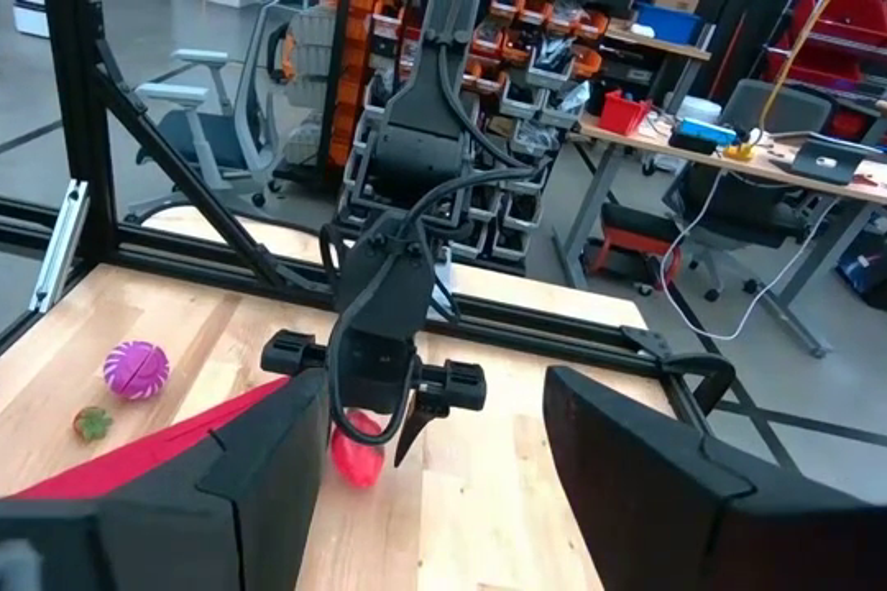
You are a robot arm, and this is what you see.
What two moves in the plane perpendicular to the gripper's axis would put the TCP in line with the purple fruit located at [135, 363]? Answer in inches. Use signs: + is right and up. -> [-9.2, -6.6]
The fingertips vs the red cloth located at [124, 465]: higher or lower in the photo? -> higher
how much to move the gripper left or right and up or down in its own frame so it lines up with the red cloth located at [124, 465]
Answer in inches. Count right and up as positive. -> [-8.8, -8.9]
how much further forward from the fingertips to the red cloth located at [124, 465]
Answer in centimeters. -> 26.1
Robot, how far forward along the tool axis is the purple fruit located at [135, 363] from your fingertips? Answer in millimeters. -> 330
